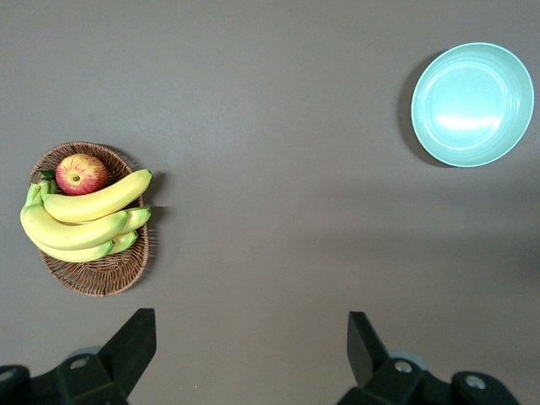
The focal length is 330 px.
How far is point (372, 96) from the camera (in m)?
0.558
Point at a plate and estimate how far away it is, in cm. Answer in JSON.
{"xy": [473, 96], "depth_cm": 54.8}
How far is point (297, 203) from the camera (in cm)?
59.1
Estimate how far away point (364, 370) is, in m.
0.123
